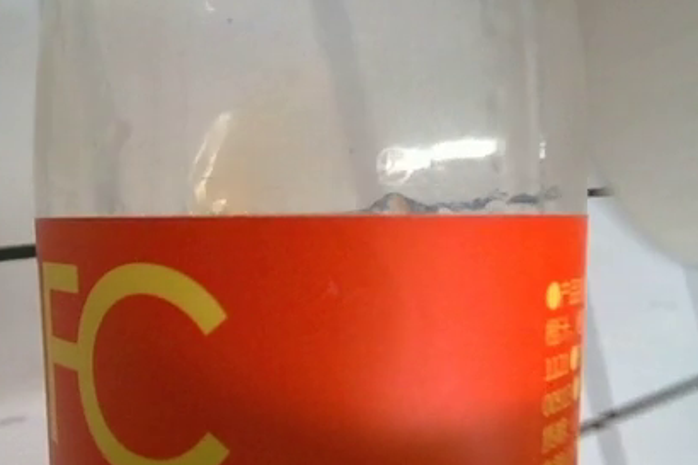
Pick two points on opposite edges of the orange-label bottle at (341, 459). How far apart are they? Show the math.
Actual span ≈ 5.2 cm
Edges: (53, 459), (574, 459)
Apparent span = 574 − 53 = 521 px
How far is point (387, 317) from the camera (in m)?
0.054
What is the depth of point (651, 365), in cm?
31.4
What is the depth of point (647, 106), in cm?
27.1
